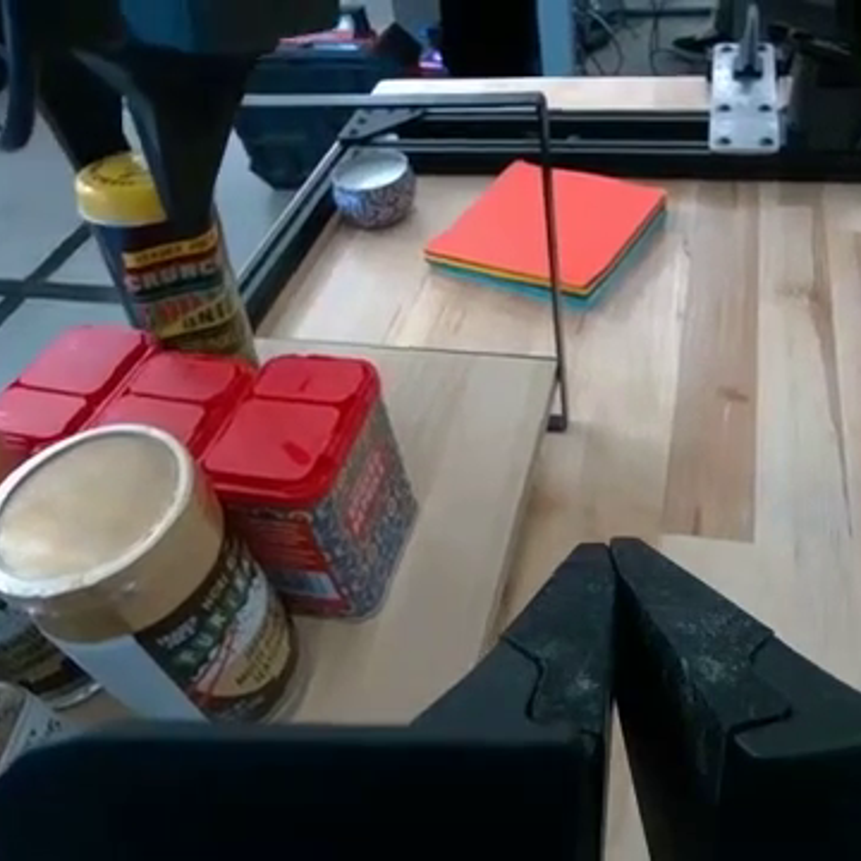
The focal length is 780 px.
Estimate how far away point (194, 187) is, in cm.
28.1
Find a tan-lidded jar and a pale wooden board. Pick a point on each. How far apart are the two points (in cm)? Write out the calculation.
Tan-lidded jar: pixel (106, 548), depth: about 19.6 cm
Pale wooden board: pixel (467, 402), depth: about 37.9 cm
Offset across the image: about 8.9 cm
Depth offset = 37.9 - 19.6 = 18.3 cm
Total distance = sqrt(offset across the image^2 + depth offset^2) = sqrt(8.9^2 + 18.3^2) = 20.3 cm
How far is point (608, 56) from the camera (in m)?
2.395
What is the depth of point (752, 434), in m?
0.408
